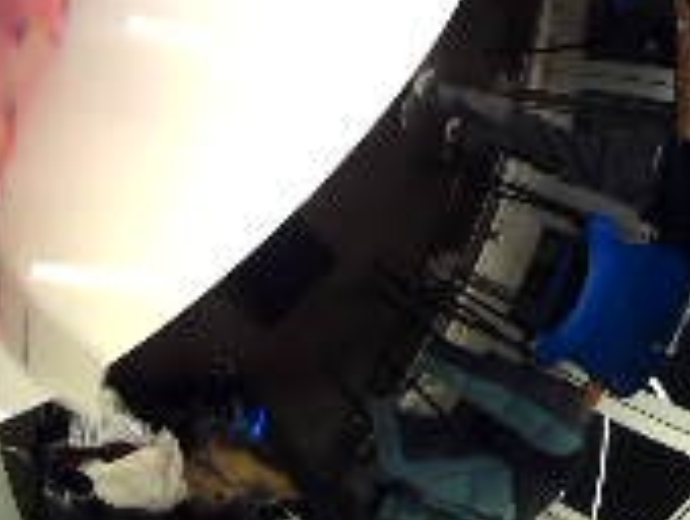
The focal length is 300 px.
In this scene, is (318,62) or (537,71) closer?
(318,62)

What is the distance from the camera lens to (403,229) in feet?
4.677

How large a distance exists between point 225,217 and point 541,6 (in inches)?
113.01

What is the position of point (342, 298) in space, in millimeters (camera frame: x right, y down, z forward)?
(-7, 171, 1352)

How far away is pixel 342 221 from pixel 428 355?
23.12 inches

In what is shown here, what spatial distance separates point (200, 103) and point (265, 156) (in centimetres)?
2.9

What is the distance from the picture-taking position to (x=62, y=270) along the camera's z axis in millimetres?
73

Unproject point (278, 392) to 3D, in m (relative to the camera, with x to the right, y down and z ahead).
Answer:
(-0.292, 0.623, 1.375)

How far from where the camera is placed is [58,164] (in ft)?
0.195

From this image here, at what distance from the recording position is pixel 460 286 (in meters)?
1.785

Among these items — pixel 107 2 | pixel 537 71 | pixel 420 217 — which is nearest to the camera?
pixel 107 2

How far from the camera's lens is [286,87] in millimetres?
90

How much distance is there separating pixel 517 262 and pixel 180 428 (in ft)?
6.939

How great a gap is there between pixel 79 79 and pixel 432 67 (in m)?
1.364

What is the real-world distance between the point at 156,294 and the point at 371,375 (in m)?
1.807

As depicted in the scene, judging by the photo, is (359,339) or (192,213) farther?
(359,339)

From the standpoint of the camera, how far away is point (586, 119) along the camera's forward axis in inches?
61.38

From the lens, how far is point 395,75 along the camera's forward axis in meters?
0.116

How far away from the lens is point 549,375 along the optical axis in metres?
0.865

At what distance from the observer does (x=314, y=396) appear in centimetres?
158.2

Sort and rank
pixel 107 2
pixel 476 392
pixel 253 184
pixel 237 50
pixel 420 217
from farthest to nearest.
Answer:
1. pixel 420 217
2. pixel 476 392
3. pixel 253 184
4. pixel 237 50
5. pixel 107 2

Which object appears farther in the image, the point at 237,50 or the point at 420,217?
the point at 420,217

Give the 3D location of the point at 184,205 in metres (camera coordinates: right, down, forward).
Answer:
(-0.052, -0.016, 0.089)
